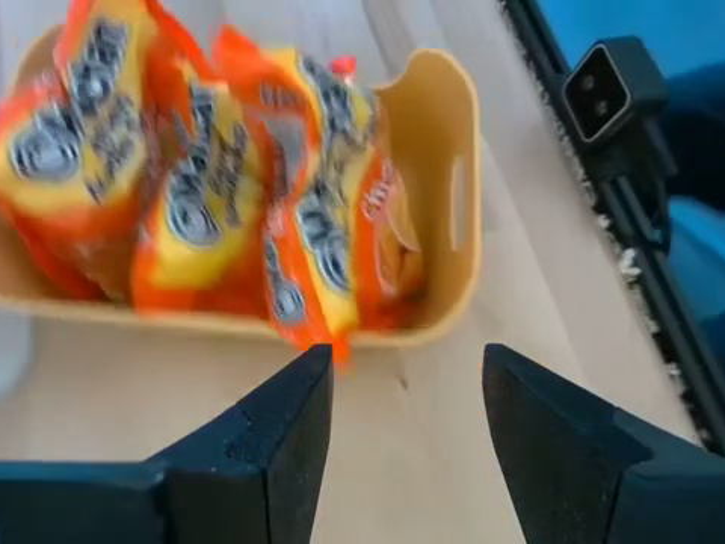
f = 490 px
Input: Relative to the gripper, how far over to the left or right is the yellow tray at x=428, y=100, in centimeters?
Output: right by 2.3 centimeters
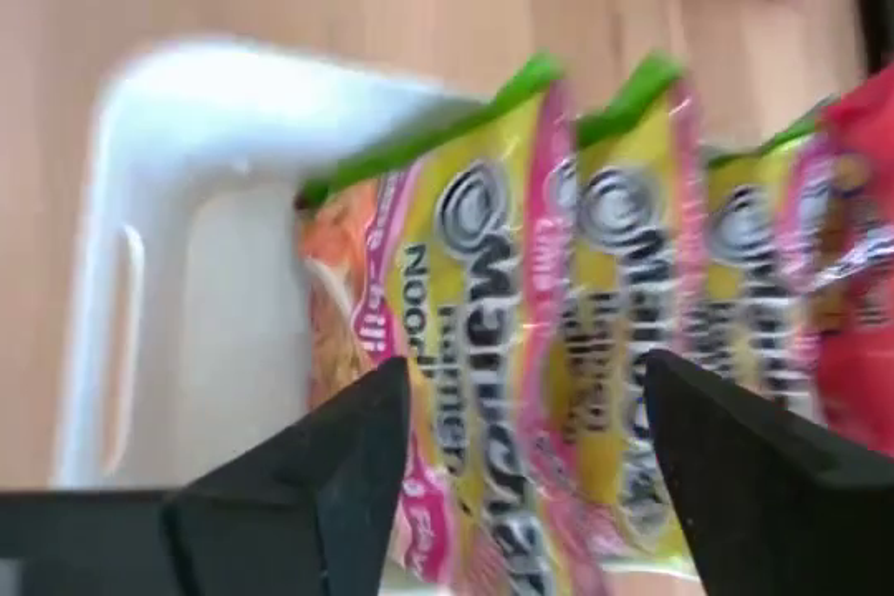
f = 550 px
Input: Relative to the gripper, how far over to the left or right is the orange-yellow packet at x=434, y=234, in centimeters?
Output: left by 1.9 centimeters
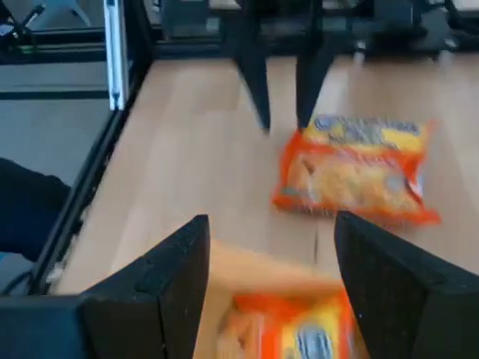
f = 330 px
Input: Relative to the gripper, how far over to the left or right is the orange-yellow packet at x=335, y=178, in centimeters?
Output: right by 8.0 centimeters
